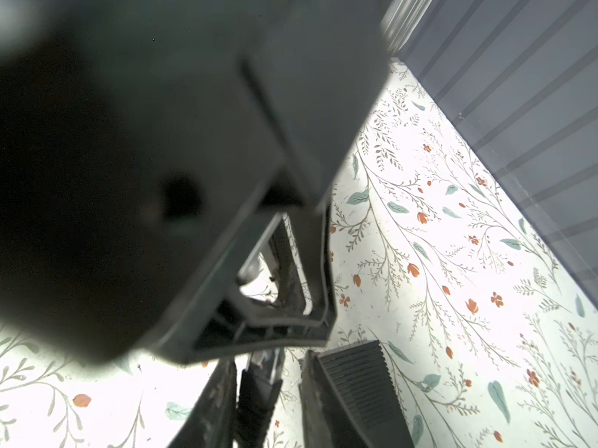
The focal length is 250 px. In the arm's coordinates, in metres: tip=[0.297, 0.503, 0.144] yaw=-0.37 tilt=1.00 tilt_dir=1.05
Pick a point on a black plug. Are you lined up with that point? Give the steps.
Black plug: at (255, 391)
Where the gripper would land if it went straight down: (267, 362)
Offset right in the picture: about -0.007 m
Offset up in the picture: about -0.008 m
Picture right, in the arm's axes = (cos(yaw), sin(yaw)) = (cos(-0.37), sin(-0.37)) = (0.932, -0.362)
Picture up, in the arm's axes = (-sin(yaw), cos(yaw)) = (0.362, 0.932)
Move = offset right * picture right + offset up * picture up = -0.007 * (0.932, -0.362) + (-0.008) * (0.362, 0.932) = (-0.009, -0.005) m
Goal = tip + move = (0.297, 0.503) + (-0.009, -0.005) = (0.288, 0.498) m
Length of the move = sqrt((-0.009)^2 + (-0.005)^2) = 0.010 m
Lined up (within 0.02 m)? 0.010 < 0.02, so yes
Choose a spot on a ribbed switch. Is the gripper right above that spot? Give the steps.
Ribbed switch: at (359, 387)
Where the gripper would land if it went straight down: (267, 362)
Offset right in the picture: about 0.098 m
Offset up in the picture: about -0.013 m
Picture right, in the arm's axes = (cos(yaw), sin(yaw)) = (cos(-0.37), sin(-0.37)) = (0.932, -0.362)
Picture up, in the arm's axes = (-sin(yaw), cos(yaw)) = (0.362, 0.932)
Move = offset right * picture right + offset up * picture up = 0.098 * (0.932, -0.362) + (-0.013) * (0.362, 0.932) = (0.087, -0.048) m
Goal = tip + move = (0.297, 0.503) + (0.087, -0.048) = (0.384, 0.455) m
Length of the move = sqrt(0.087^2 + (-0.048)^2) = 0.099 m
Lined up (within 0.02 m)? 0.099 >= 0.02, so no
